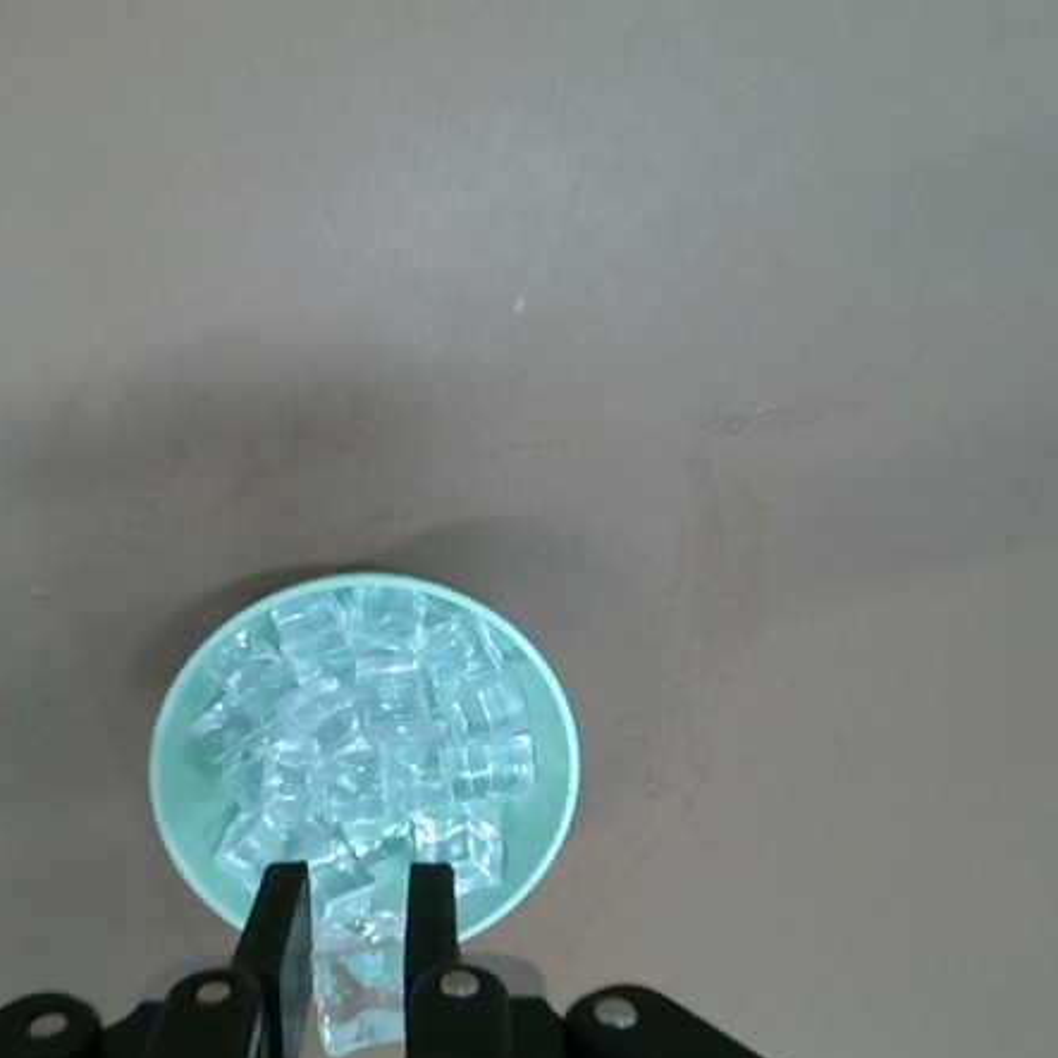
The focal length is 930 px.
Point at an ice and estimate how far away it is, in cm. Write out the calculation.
Position in the image: (357, 954)
Opposite edges: (359, 920), (359, 1049)
Size in the image = 1049 - 920 = 129 px
Real size ≈ 2.4 cm
Distance = focal length · real size / size in the image = 930 · 2.4 / 129 = 17.3 cm
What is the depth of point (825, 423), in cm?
32.1
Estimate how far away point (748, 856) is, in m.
0.37
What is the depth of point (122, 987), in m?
0.37
